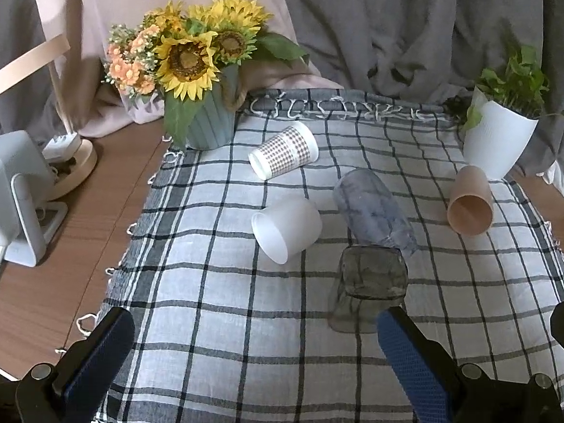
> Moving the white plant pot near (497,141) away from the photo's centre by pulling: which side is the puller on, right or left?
right
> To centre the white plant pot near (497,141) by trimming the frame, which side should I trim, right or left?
left
